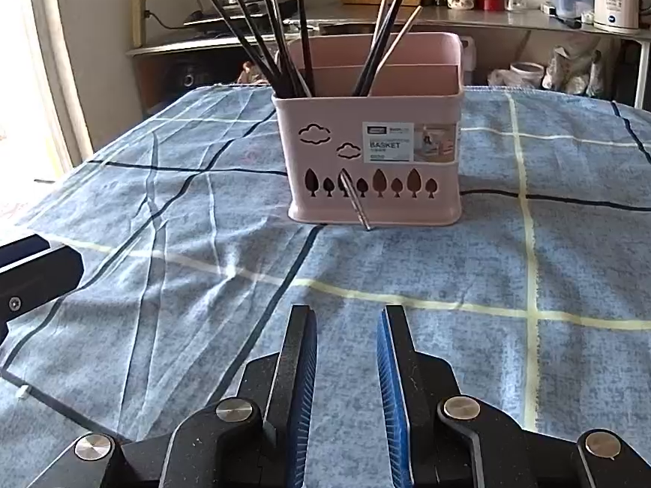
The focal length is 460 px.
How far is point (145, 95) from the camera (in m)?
1.657
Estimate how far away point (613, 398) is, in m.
0.207
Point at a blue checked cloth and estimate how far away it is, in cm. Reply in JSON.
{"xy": [580, 302], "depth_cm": 27.2}
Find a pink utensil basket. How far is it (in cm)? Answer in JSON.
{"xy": [393, 139], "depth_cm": 34.7}
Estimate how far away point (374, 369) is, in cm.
25.1
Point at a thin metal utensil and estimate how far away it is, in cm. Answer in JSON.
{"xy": [306, 48], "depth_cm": 36.1}
